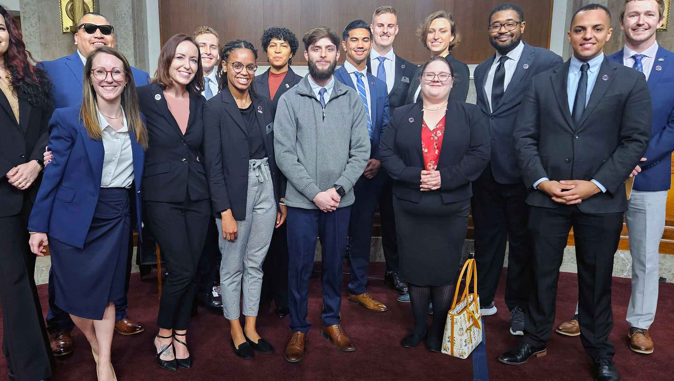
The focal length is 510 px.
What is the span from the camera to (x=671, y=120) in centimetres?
269

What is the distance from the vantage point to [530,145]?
2539mm

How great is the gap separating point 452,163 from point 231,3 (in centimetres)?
462

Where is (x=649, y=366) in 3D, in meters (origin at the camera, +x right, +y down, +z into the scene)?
(1.59, 0.90, 2.66)

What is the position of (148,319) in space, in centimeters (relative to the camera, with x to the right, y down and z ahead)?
(-121, 82, 315)

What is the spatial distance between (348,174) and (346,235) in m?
0.34

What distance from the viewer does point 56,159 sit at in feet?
6.61

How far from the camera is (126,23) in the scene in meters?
5.59

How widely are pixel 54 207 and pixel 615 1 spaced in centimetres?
586

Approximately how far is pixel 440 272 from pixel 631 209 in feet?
3.59

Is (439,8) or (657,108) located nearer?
(657,108)

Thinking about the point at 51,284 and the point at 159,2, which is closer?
the point at 51,284

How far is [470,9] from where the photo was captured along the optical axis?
640 cm

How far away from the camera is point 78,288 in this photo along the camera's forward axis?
6.92 ft

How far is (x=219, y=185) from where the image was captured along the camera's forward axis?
244 cm

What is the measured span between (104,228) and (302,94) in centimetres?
116

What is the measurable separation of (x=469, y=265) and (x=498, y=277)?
0.73m

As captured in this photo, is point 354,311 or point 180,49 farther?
point 354,311

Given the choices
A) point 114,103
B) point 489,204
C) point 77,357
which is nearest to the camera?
point 114,103

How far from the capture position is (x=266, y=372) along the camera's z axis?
2.47m

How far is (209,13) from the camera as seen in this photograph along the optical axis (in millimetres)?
6220

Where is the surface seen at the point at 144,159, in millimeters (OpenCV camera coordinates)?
(-881, -140, 2272)

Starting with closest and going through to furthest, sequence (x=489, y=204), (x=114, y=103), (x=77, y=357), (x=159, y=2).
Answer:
(x=114, y=103) → (x=77, y=357) → (x=489, y=204) → (x=159, y=2)
